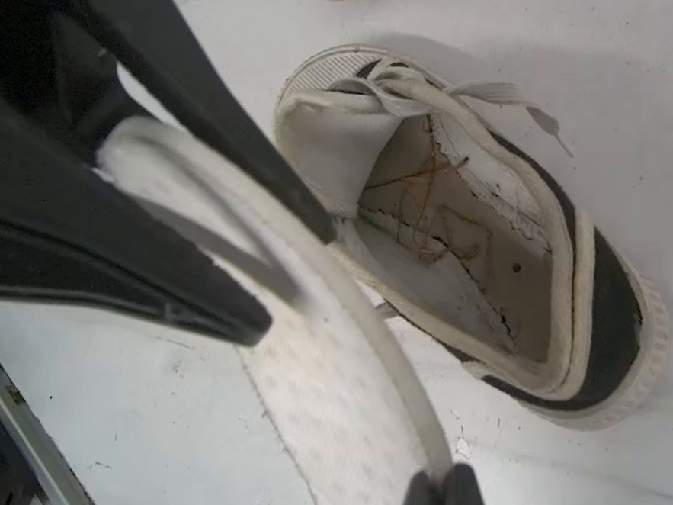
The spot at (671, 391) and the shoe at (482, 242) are 10.3 cm apart.
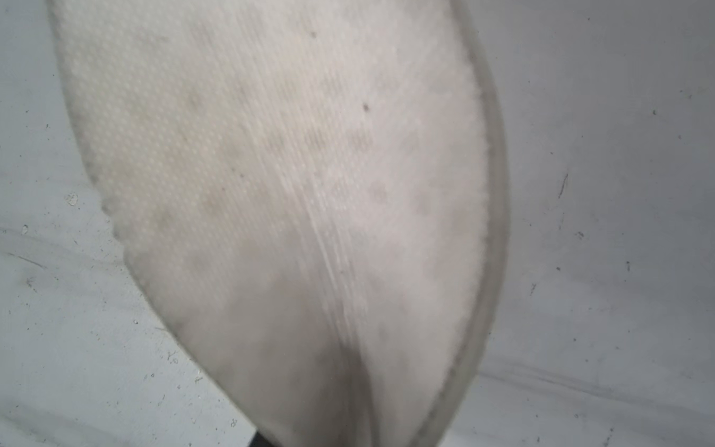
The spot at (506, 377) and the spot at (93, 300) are 27.9 cm apart.
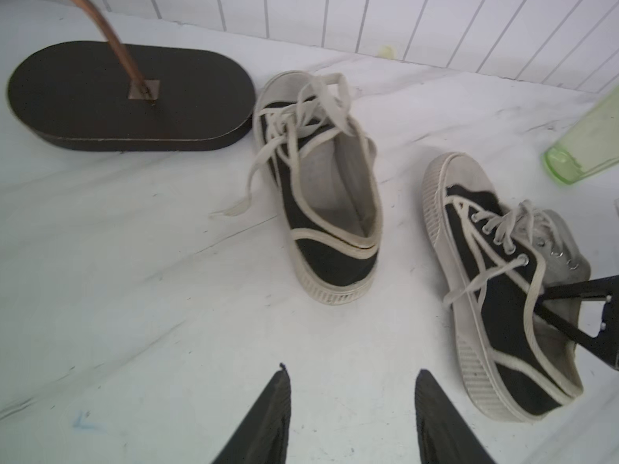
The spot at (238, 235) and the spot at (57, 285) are 14.1 cm apart.
